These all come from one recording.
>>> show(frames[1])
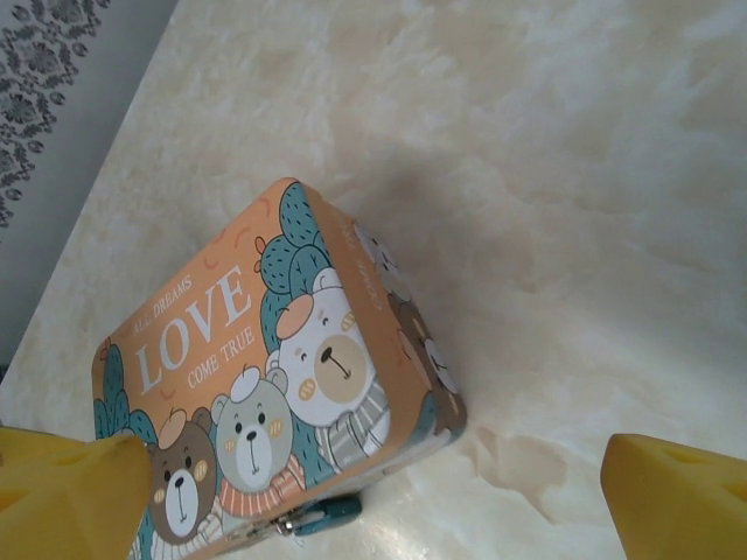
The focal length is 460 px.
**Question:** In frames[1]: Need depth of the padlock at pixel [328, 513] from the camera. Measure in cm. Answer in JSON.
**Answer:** {"answer_cm": 21.2}

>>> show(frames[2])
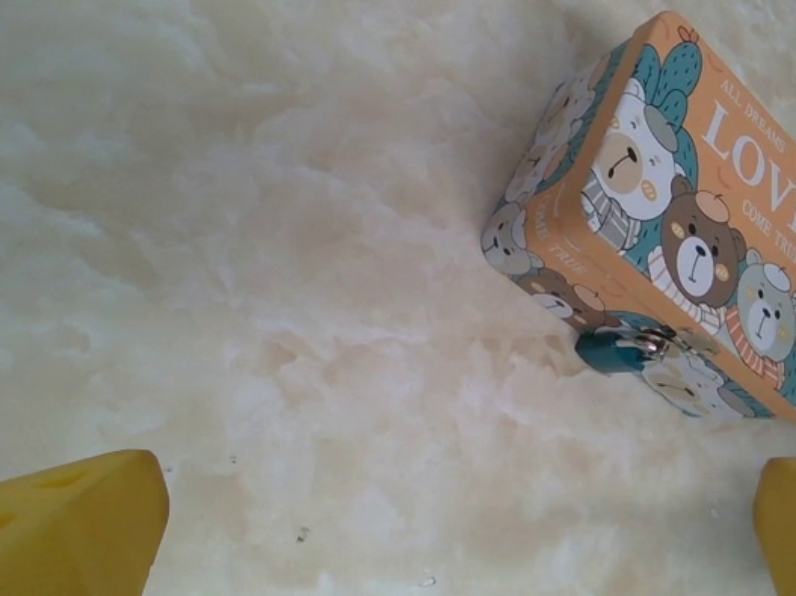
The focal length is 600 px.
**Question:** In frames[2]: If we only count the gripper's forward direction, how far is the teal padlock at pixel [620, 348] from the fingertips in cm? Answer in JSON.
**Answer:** {"answer_cm": 16.7}

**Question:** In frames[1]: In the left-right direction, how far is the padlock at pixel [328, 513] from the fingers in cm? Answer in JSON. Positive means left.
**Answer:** {"left_cm": 2.1}

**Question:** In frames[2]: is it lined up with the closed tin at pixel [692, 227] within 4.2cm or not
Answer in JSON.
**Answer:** {"answer": false}

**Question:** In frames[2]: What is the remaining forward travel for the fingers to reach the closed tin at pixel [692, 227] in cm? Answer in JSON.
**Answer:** {"answer_cm": 16.2}

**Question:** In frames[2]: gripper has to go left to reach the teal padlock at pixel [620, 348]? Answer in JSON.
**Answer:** {"answer": false}

